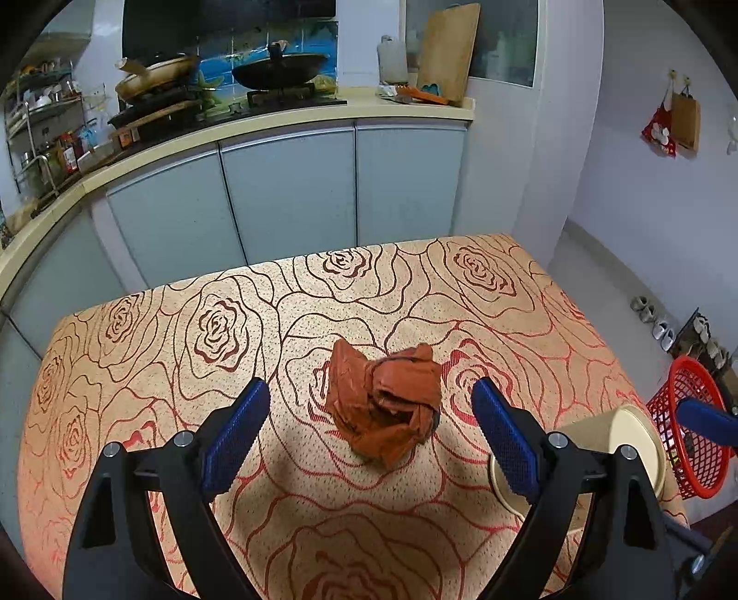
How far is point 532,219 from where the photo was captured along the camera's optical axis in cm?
75.2

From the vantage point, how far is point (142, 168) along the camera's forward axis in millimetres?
493

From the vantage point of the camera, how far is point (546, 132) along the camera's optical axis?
532mm

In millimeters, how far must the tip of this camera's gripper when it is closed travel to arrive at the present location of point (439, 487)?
84

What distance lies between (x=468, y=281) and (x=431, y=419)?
19.1 cm

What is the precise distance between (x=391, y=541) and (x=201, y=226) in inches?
32.26

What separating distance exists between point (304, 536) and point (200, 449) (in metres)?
0.10

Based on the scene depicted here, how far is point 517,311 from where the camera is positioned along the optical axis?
9.44 inches

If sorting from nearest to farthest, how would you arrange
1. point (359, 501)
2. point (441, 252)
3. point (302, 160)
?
1. point (359, 501)
2. point (441, 252)
3. point (302, 160)

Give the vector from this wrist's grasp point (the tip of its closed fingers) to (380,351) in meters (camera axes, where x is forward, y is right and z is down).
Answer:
(0.079, 0.010, -0.002)

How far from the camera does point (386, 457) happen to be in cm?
10.8

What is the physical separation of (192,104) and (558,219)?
1.23 meters

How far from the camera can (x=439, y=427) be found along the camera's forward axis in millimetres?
168

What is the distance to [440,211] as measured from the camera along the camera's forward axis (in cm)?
95.2

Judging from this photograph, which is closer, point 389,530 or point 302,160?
point 389,530

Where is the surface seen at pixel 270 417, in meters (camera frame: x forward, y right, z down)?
(0.171, -0.064, 0.073)

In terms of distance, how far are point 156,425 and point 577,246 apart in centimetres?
226.4

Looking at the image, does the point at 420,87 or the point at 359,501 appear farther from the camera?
the point at 420,87

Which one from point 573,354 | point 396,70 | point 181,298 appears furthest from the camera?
point 396,70

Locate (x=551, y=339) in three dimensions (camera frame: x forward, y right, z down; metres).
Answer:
(0.216, 0.165, 0.029)

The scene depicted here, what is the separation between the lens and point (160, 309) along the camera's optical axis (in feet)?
0.77

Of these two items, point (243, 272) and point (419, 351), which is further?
point (243, 272)

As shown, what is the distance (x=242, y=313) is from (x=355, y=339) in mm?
104

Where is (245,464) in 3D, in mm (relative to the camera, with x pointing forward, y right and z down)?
(146, -77, 98)

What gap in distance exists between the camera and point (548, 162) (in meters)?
0.60

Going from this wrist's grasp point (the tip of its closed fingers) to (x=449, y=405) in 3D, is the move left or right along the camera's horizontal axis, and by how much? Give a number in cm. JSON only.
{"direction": "right", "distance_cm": 5.5}

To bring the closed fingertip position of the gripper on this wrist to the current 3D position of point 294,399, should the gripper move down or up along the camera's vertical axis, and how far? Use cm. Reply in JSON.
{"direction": "down", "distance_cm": 2.8}
